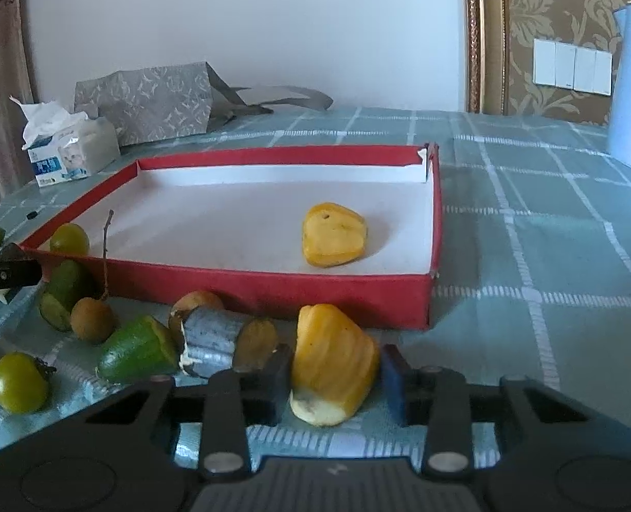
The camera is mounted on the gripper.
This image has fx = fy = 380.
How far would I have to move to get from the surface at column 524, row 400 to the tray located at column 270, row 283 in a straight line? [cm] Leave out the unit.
13.3
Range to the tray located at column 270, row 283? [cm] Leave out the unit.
18.4
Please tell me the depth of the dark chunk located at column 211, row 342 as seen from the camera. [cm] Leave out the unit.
15.0
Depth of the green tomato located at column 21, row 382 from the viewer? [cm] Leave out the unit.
14.3
